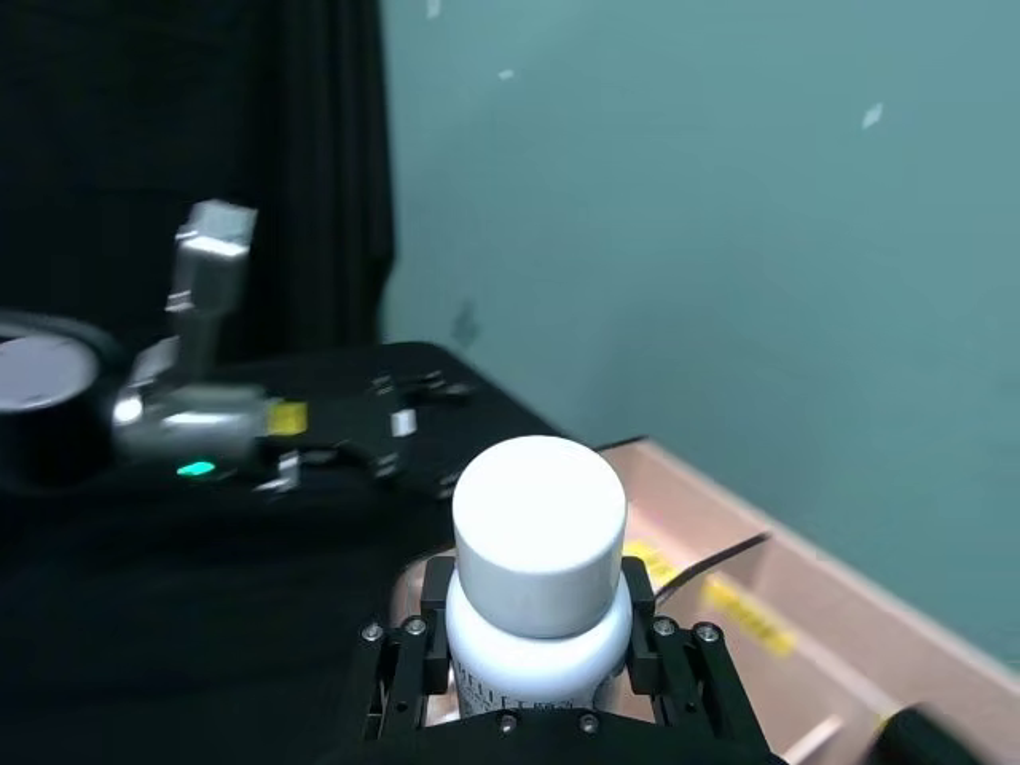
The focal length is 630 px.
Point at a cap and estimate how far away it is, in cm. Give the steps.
Location: (539, 502)
Opposite edges: (539, 437), (539, 636)
Size in pixels = 636 - 437 = 199 px
True size ≈ 4.0 cm
Distance = focal length * true size / size in pixels = 630 * 4.0 / 199 = 12.7 cm
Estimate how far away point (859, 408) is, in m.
0.45
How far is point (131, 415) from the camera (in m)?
0.36
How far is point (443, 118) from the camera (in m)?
0.84
